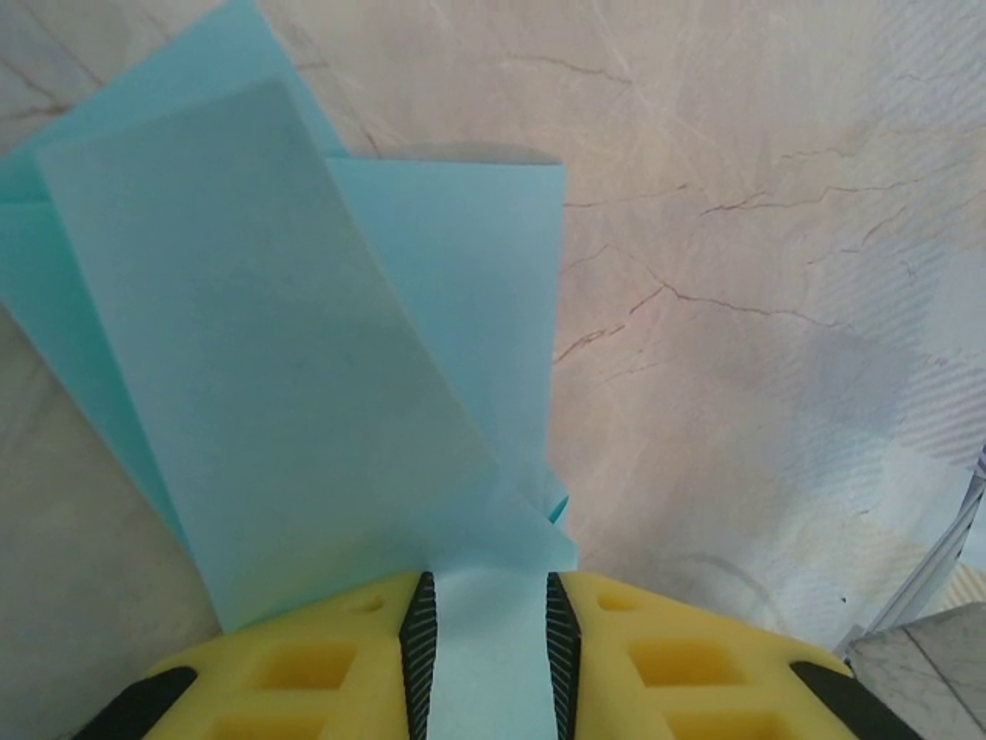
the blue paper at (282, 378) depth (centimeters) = 6.7
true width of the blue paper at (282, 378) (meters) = 0.030
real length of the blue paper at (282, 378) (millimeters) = 54
